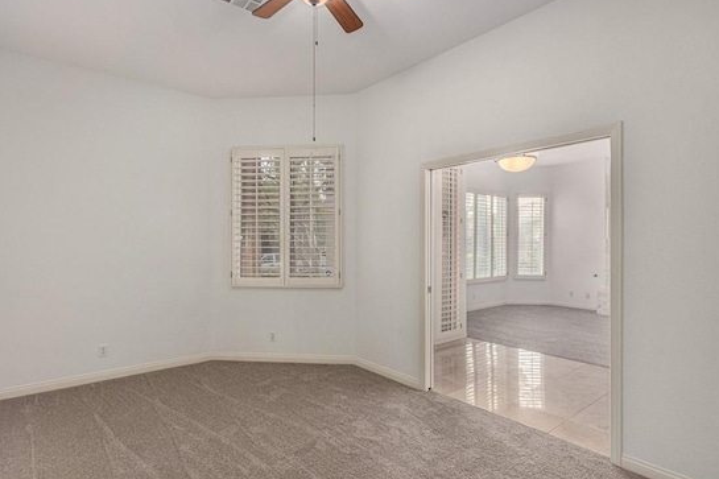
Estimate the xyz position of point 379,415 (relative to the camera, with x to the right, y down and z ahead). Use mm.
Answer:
(163, 1454, 3405)

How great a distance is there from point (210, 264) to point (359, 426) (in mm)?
2778

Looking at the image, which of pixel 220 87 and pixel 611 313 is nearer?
pixel 611 313

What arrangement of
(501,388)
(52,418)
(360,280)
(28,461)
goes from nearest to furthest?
1. (28,461)
2. (52,418)
3. (501,388)
4. (360,280)

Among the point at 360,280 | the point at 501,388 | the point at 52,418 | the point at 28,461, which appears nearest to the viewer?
the point at 28,461

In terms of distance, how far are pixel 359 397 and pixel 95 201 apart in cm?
330

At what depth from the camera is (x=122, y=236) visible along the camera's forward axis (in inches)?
172

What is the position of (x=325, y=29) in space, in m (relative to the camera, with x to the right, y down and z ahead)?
(-0.28, -1.72, 3.41)

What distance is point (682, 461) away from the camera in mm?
2386

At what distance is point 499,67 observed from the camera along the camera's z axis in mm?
3364

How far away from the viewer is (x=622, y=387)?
8.63 feet

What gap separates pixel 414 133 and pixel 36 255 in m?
3.80

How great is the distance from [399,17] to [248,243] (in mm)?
2950

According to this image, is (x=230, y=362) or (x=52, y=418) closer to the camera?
(x=52, y=418)

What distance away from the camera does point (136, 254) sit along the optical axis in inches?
176

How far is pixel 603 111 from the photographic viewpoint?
2.74m

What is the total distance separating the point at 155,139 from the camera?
459 cm

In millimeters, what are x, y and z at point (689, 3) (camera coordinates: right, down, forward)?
(1882, -1347, 2381)

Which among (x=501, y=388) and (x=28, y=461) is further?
(x=501, y=388)

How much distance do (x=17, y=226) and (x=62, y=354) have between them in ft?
4.22

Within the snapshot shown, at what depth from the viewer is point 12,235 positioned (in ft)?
12.4

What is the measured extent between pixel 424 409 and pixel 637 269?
1.97 m

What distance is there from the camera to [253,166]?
4920mm
